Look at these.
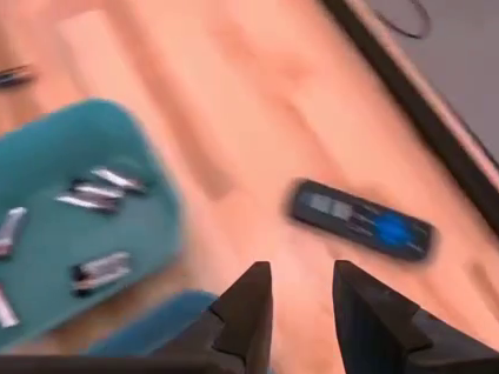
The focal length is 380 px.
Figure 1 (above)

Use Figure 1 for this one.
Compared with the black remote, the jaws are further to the left in the image.
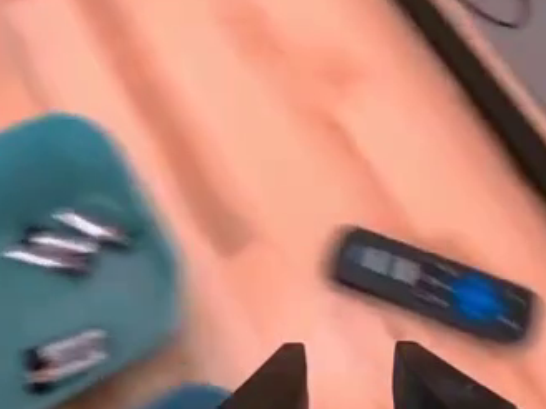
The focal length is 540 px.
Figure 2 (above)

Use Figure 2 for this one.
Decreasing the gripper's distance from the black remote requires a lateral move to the right.
